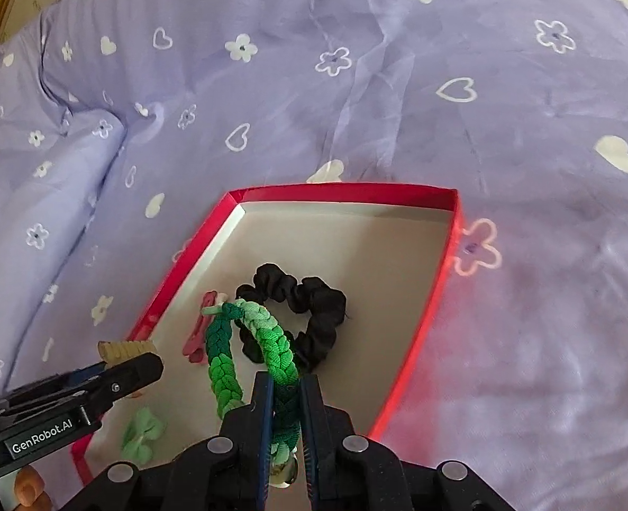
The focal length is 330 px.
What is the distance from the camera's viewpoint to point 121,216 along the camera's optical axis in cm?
43.4

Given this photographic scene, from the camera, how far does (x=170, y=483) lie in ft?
0.171

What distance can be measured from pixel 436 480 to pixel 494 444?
7.1 centimetres

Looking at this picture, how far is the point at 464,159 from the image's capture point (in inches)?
8.14

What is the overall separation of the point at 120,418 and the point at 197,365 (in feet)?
0.312

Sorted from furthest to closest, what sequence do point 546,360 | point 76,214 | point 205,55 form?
point 76,214, point 205,55, point 546,360

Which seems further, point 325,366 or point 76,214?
point 76,214

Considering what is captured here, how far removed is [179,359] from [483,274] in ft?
0.711

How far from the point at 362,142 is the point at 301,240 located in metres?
0.106

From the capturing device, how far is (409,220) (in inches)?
8.02

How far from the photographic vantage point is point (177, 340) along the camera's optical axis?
23.8cm

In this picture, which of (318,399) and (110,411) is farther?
(110,411)

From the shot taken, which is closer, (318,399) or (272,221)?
(318,399)

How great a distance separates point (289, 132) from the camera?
0.324 m

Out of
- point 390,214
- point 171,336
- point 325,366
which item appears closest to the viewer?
point 325,366

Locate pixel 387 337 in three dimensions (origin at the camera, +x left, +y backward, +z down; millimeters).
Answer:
(-39, -164, 42)

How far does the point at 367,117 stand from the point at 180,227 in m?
0.224

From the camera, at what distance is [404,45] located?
28.0cm

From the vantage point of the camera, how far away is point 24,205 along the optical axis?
414 mm

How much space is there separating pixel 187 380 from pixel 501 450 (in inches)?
8.00

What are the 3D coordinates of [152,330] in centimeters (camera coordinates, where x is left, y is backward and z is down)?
(13.6, -24.7, 6.1)

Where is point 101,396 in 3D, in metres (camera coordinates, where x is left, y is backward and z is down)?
(0.108, -0.129, 0.070)

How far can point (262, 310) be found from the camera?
13.4cm
